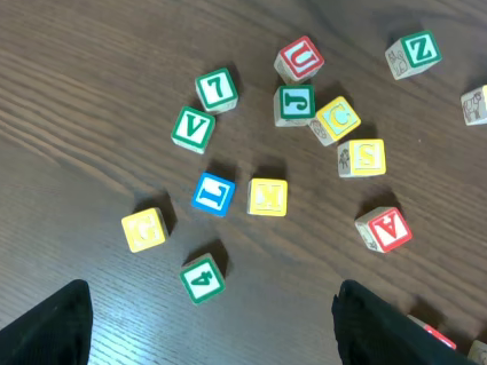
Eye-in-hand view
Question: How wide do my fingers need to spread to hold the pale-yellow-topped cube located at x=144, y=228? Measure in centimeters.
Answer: 3.3

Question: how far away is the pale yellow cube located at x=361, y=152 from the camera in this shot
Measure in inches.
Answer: 12.4

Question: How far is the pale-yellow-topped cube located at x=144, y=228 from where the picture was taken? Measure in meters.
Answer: 0.310

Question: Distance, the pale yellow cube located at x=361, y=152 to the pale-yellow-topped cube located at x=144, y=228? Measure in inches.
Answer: 7.6

